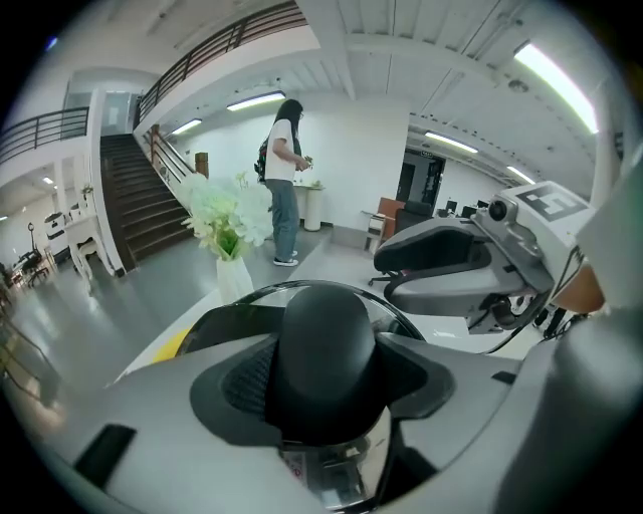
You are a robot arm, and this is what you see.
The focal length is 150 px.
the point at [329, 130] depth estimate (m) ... 2.2
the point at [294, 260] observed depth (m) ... 1.7
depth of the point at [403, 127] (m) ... 1.9
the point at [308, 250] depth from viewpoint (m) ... 2.0
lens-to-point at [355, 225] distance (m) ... 2.8
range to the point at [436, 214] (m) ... 3.9
